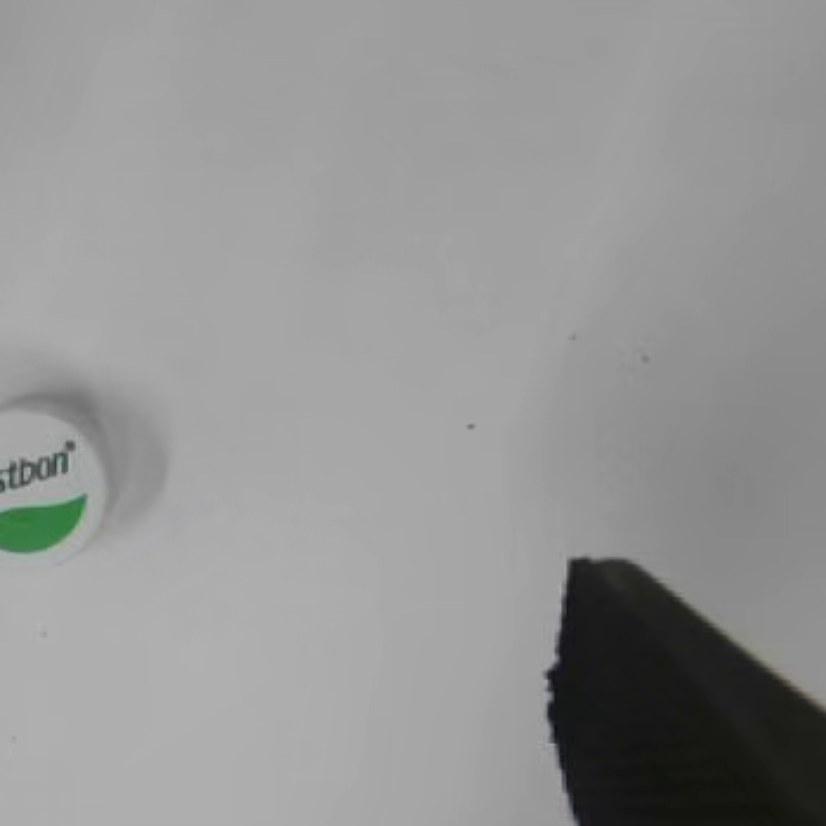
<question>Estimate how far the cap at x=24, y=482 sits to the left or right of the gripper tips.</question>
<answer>0.045 m left</answer>
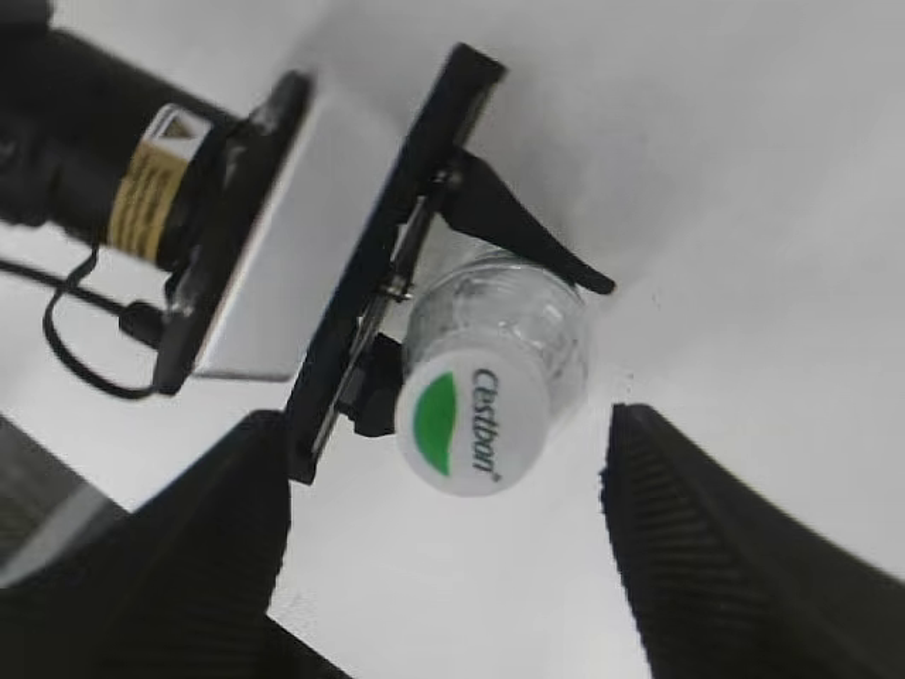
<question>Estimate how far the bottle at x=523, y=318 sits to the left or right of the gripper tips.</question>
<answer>0.022 m right</answer>
